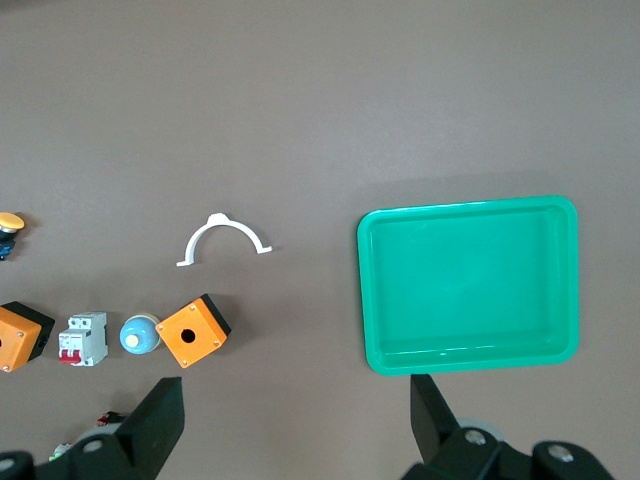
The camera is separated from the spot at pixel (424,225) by 61 cm.
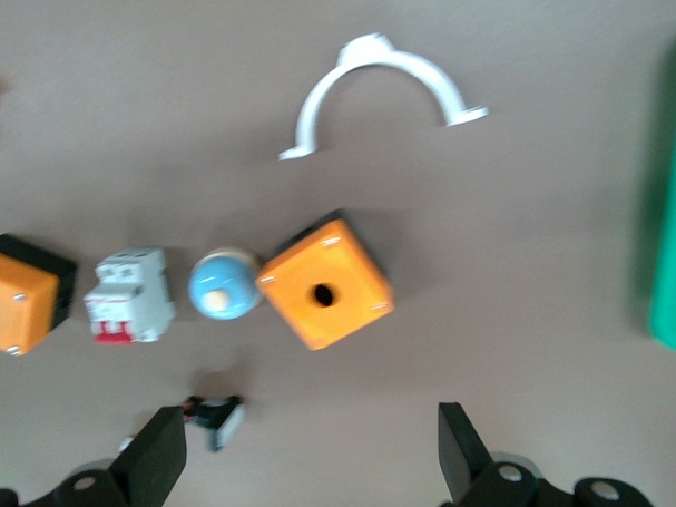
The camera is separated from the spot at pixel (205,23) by 32 cm.
